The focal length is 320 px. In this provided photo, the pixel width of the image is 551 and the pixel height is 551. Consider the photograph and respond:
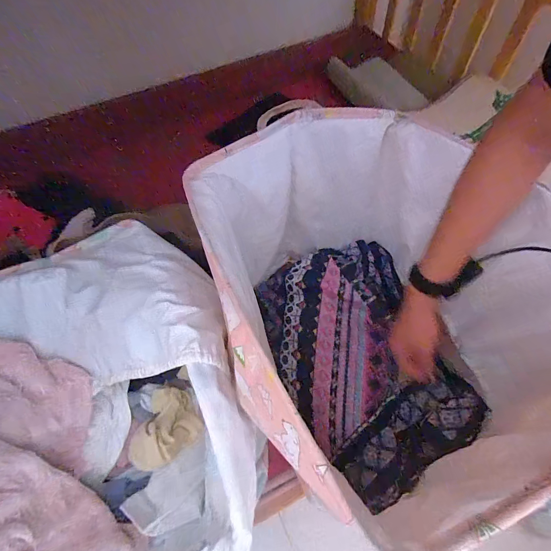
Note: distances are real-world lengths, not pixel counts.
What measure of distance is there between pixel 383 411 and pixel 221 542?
12.15 inches

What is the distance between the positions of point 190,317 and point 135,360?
0.13 metres

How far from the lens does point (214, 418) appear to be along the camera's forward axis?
0.40m

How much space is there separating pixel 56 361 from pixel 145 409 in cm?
17.9

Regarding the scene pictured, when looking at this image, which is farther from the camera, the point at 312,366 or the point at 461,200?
the point at 312,366

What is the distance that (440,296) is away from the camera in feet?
1.61

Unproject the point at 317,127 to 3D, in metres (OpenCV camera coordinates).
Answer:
(0.070, -0.243, 0.519)

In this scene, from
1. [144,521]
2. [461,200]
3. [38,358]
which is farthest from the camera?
[38,358]

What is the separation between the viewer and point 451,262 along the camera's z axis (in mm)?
466

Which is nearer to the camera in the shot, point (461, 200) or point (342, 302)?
point (461, 200)

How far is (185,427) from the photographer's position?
0.59m

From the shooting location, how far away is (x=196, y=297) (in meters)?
0.47

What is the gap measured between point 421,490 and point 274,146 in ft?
1.85

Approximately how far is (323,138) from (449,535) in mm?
524

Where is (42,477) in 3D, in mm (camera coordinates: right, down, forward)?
(-348, 301, 473)

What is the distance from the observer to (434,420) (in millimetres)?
519

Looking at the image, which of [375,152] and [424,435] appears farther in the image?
[375,152]

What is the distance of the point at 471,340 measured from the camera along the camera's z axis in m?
0.58

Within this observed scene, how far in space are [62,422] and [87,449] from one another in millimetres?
71

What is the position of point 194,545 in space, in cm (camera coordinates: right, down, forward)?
(-12.0, 40.0, 46.9)

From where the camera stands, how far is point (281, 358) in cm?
59.7

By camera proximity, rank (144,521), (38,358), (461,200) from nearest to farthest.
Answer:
(461,200) → (144,521) → (38,358)

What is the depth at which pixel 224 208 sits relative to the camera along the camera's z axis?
1.644 ft
